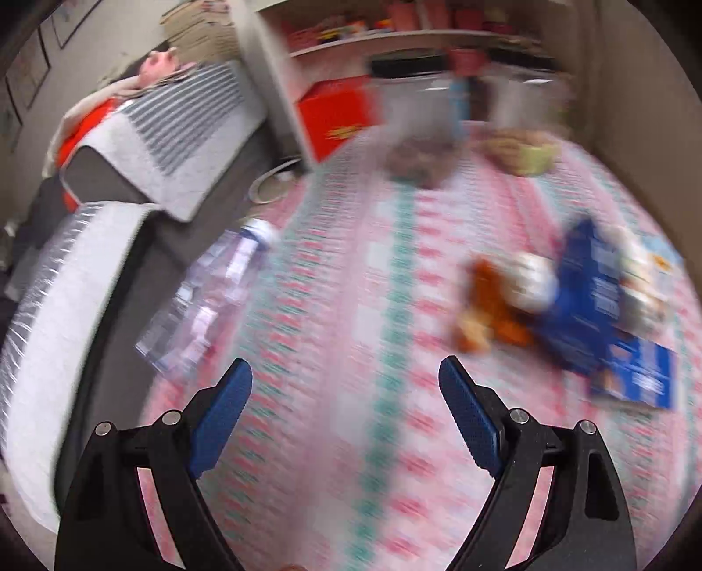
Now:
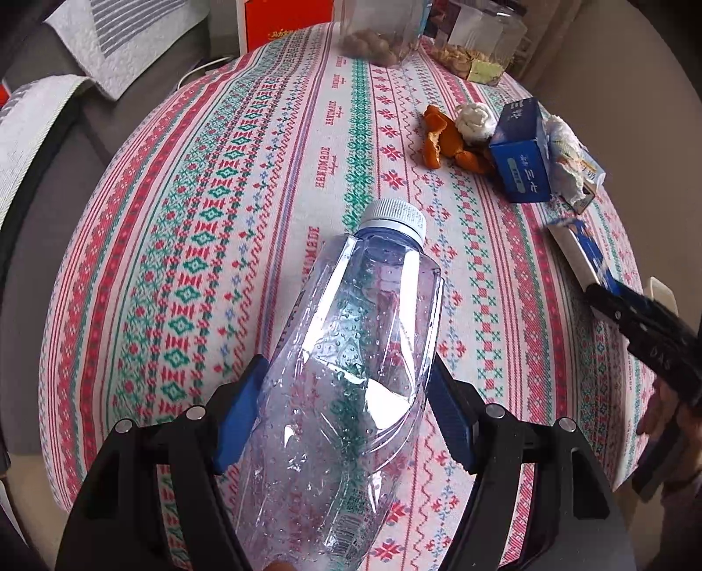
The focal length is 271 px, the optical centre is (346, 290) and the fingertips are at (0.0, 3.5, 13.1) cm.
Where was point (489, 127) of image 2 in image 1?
[536, 292]
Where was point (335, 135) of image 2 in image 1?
[372, 324]
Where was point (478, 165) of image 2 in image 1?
[525, 339]
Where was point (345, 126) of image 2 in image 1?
[383, 307]
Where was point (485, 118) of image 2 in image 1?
[531, 281]
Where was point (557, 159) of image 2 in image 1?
[622, 282]
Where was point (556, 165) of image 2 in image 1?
[621, 289]
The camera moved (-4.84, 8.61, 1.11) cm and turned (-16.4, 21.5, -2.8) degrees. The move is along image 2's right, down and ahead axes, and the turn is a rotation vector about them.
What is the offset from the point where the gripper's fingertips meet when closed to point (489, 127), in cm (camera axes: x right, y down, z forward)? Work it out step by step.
Same point in image 1: (536, 292)
Lens distortion: too large to triangulate
Depth by eye ≈ 15.8 cm
Right of the camera ≈ 11.1 cm
Down from the camera ≈ -12.6 cm
From the fingertips = (right, down, depth) - fingertips = (11.1, -12.6, 15.8) - (0.0, 3.5, 13.1) = (11.1, -16.1, 2.7) cm
Between the fingers? no
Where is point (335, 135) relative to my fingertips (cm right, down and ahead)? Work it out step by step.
Same point in image 1: (372, 324)
Lens distortion: too large to triangulate
Depth by eye ≈ 18.4 cm
Right of the camera ≈ -0.8 cm
Down from the camera ≈ -11.9 cm
From the fingertips = (right, down, depth) - fingertips = (-0.8, -11.9, 18.4) - (0.0, 3.5, 13.1) = (-0.8, -15.4, 5.3) cm
Between the fingers? no
